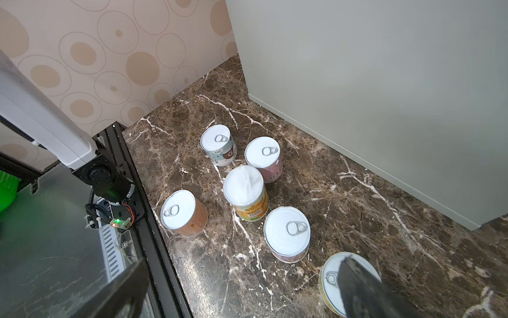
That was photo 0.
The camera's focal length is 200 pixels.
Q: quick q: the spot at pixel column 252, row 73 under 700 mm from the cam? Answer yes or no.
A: yes
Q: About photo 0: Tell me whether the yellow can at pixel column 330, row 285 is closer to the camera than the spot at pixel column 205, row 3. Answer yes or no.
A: yes
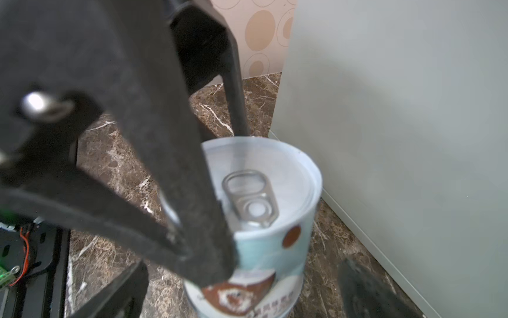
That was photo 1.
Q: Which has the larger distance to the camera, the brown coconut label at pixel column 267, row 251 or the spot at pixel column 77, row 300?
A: the spot at pixel column 77, row 300
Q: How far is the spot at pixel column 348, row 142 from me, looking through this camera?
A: 284 mm
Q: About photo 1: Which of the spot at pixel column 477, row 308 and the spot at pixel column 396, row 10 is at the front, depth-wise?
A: the spot at pixel column 396, row 10
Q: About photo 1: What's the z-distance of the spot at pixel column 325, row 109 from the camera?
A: 297 mm
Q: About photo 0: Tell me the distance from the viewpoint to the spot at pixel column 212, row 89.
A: 670 mm
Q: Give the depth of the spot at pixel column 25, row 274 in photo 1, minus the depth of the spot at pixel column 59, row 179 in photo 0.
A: -346 mm
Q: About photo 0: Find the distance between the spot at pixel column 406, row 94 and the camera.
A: 268 mm
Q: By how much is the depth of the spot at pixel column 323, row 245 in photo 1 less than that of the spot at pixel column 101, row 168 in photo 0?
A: 73 mm
